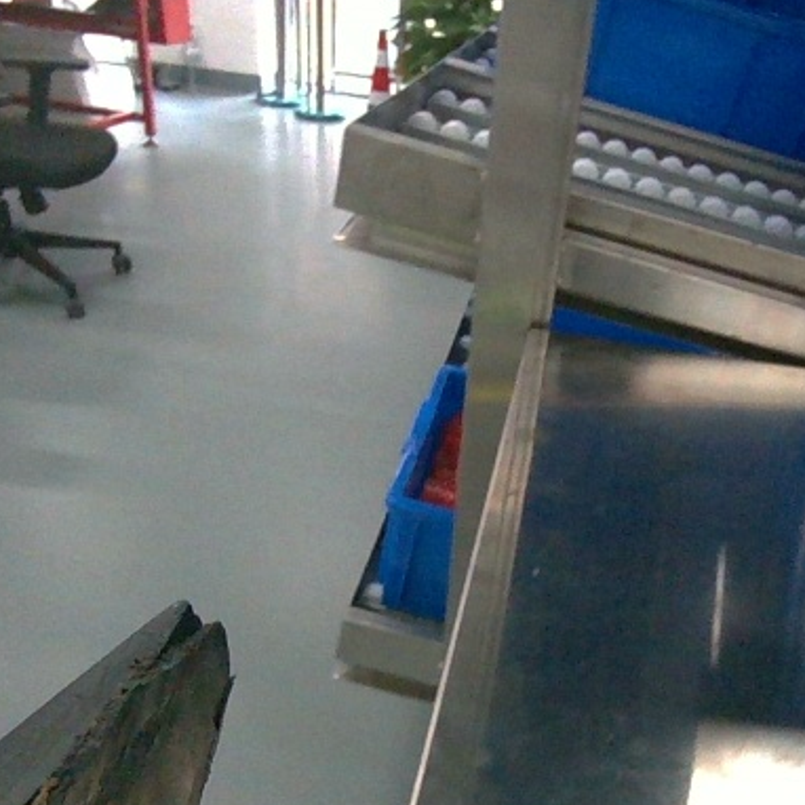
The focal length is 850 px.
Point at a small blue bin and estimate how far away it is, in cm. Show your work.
Pixel: (744, 74)
Endpoints: (696, 126), (736, 4)
Apparent span = sqrt((736 - 696)^2 + (126 - 4)^2) = 128 px
Physical span ≈ 16.1 cm
Distance from the camera = focal length * physical span / apparent span = 850 * 16.1 / 128 = 106.9 cm
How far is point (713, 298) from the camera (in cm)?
68.5
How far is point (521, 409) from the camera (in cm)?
58.1
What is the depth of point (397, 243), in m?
0.740
